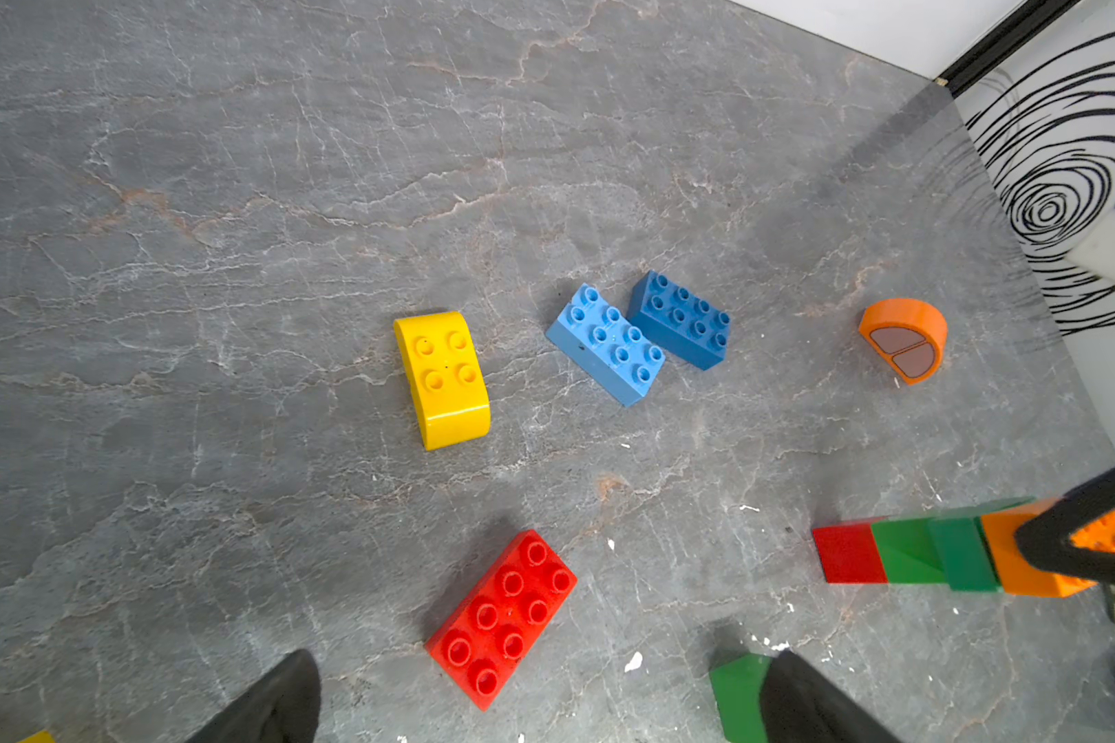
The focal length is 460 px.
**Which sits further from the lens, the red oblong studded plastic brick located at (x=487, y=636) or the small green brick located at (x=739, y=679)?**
the small green brick

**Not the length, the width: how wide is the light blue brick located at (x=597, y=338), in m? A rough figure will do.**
around 0.04 metres

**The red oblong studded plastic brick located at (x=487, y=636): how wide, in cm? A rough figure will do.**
around 3 centimetres

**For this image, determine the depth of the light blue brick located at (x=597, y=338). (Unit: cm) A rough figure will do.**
around 26 centimetres

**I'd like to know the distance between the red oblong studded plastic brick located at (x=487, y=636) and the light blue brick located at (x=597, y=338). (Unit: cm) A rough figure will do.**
around 15 centimetres

